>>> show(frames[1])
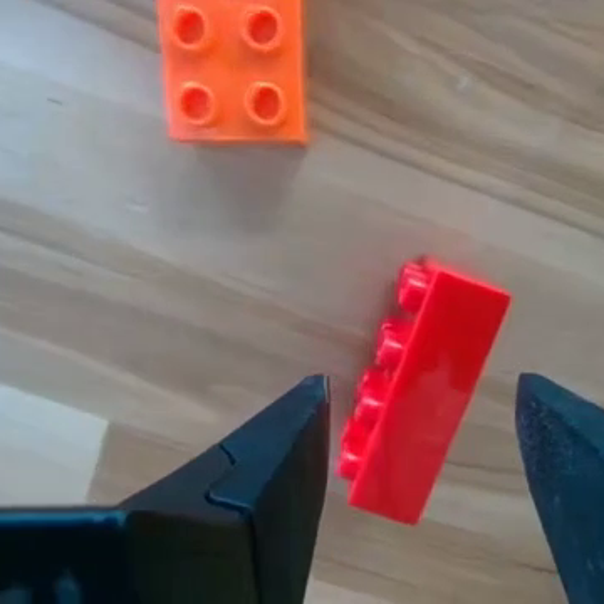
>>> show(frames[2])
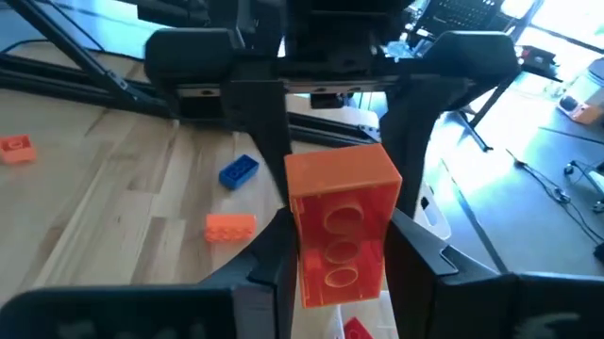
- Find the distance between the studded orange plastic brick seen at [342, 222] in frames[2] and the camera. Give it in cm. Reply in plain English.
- Maybe 9.1 cm.
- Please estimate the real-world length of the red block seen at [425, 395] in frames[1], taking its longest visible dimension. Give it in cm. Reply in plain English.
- Best guess, 6.5 cm.
